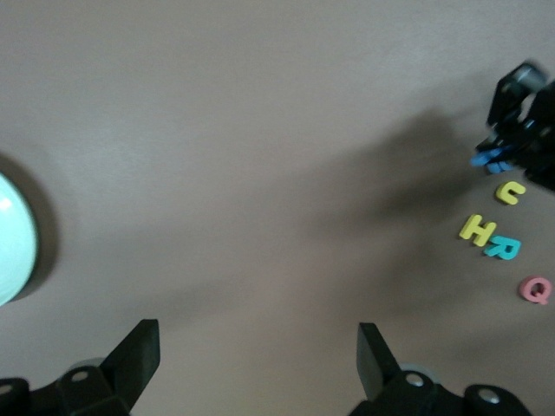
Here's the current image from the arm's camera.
Question: How far is the mint green plate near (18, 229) beyond where the jaws currently end, along the gripper axis? Use cm. Format: JSON
Answer: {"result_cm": 23.0}

Question: The mint green plate: how far above or below the gripper axis, as the wrist camera sees it? Use cm. Format: JSON Positive means down.
Answer: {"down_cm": -2.1}

Question: Relative to the hand, does the mint green plate fall on the left or right? Format: JSON
Answer: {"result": "left"}

